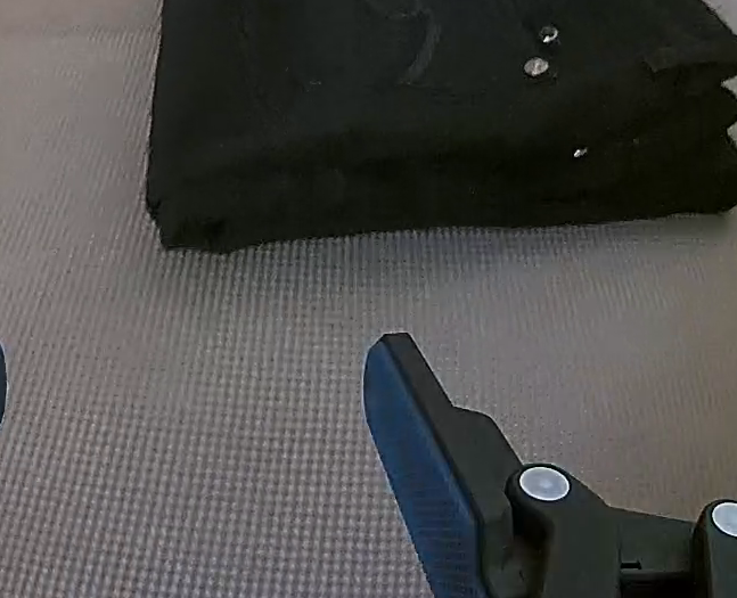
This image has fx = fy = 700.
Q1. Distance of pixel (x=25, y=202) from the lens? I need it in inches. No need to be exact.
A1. 10

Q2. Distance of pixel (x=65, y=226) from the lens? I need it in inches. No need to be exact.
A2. 10

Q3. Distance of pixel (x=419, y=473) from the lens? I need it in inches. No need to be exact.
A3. 4

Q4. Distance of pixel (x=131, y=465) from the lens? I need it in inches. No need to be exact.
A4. 8

